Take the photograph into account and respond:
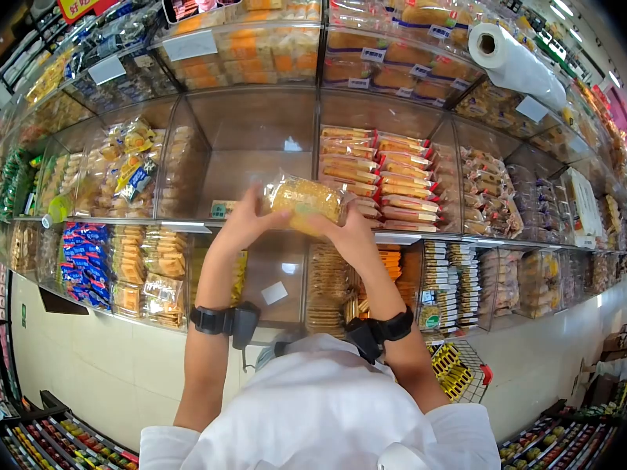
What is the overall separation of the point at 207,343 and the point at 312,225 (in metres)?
0.218

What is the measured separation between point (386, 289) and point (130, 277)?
0.651 meters

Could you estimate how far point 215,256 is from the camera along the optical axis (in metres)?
0.295

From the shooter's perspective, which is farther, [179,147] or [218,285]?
[179,147]

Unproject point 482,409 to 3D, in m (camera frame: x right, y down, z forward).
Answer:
(0.234, 0.236, 0.201)

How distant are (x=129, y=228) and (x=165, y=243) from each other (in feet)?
0.467

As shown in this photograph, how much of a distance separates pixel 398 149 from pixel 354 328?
42.2cm

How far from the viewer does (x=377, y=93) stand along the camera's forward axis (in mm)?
441

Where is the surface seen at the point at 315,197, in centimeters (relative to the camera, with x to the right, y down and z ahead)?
(0.2, -5.2, 32.9)

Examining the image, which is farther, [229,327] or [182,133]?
[182,133]

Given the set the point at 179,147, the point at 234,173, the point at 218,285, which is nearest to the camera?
the point at 218,285

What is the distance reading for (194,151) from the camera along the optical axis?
0.543 m

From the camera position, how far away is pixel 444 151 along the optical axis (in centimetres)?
53.4

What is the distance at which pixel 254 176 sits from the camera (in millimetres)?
585

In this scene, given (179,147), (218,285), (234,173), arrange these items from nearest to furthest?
(218,285) < (179,147) < (234,173)

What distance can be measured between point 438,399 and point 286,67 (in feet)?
2.056

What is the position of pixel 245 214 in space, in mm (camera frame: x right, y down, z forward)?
(-91, -28, 311)

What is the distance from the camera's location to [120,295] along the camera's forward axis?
1.718ft

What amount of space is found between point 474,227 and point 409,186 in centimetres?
18.2

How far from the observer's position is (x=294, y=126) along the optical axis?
0.680m

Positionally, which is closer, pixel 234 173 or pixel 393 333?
pixel 393 333

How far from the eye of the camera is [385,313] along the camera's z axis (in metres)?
0.316

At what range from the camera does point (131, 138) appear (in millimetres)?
447
